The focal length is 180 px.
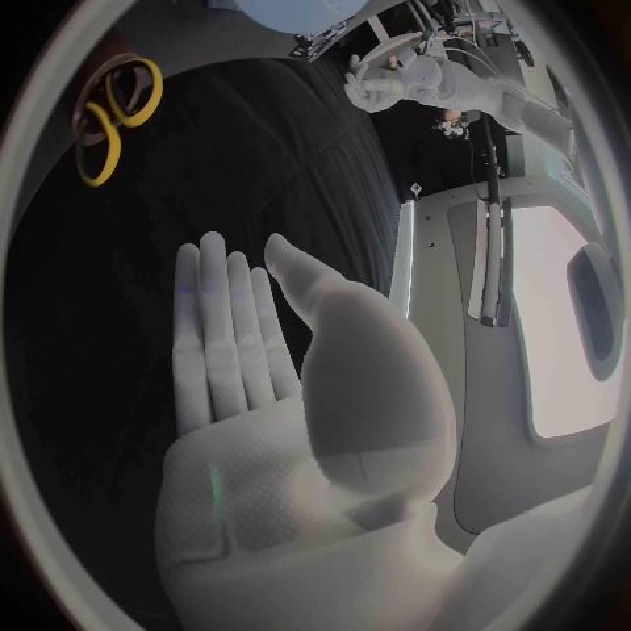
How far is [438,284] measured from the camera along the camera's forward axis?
152.0 cm

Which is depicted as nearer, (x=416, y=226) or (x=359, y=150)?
(x=359, y=150)

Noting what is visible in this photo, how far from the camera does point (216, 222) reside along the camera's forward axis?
1.782ft

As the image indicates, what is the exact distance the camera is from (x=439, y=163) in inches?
74.81

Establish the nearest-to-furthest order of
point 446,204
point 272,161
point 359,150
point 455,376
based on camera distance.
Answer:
point 272,161, point 455,376, point 359,150, point 446,204

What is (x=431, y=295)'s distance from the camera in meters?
1.511

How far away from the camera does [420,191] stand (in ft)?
7.873

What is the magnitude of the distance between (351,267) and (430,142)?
7.842 ft

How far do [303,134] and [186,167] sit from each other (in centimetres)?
75.0

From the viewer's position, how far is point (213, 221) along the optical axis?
1.757 ft

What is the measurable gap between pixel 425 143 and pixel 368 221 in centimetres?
185.6

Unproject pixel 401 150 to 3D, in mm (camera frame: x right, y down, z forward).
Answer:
(1440, -2093, 2125)

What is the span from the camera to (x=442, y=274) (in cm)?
155.0

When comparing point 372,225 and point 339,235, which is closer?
point 339,235

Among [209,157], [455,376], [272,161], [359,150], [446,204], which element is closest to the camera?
[209,157]

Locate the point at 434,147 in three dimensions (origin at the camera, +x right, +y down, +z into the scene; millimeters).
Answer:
(1843, -1998, 1796)

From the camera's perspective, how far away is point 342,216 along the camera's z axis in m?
1.151

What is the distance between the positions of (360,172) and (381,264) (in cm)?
75.5

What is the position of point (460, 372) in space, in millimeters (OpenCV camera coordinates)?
(1124, 347, 1019)

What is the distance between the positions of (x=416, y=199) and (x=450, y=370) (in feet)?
8.385

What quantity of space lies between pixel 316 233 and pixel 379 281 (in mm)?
895

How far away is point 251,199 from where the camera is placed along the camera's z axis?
649mm

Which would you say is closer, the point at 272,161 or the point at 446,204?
the point at 272,161
